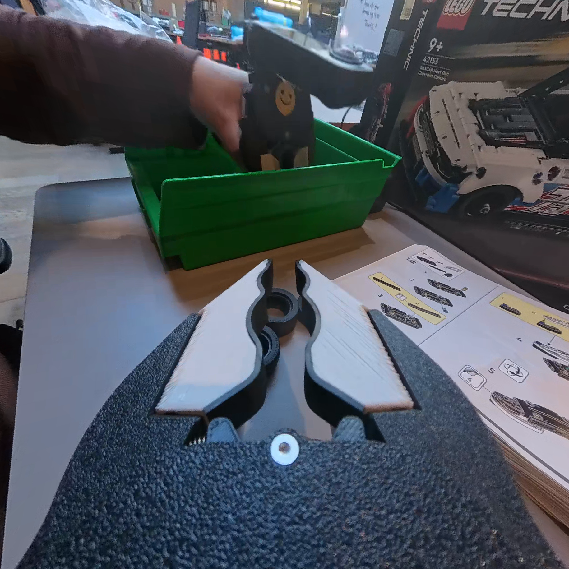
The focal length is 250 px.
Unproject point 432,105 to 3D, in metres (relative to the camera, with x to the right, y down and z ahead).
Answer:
(0.207, -0.249, 0.353)

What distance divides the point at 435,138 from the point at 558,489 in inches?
15.72

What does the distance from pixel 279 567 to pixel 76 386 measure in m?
0.204

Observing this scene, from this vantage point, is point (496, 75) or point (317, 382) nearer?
point (317, 382)

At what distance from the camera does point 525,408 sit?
17.3 cm

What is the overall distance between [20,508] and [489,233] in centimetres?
49.6

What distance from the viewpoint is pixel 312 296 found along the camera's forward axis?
4.14 inches

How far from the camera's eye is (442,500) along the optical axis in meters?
0.044

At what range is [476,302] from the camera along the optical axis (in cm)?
26.6

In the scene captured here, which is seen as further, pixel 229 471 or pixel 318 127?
pixel 318 127

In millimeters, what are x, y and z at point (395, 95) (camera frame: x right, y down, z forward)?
(172, -291, 391)

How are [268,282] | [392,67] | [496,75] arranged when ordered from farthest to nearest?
1. [392,67]
2. [496,75]
3. [268,282]

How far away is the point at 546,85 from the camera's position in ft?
0.845

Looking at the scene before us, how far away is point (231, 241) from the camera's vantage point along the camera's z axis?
273 millimetres

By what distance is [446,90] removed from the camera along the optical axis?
1.095 ft

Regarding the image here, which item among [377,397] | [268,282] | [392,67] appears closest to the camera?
[377,397]

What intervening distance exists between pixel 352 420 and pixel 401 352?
3.0 cm

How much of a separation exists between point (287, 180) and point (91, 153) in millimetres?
2788

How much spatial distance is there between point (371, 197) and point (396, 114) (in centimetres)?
17.7

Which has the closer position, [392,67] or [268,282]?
[268,282]

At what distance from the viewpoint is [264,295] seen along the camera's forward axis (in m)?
0.104

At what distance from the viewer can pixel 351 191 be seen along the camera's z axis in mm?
307

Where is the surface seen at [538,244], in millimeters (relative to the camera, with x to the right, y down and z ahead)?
(300, -47, 293)
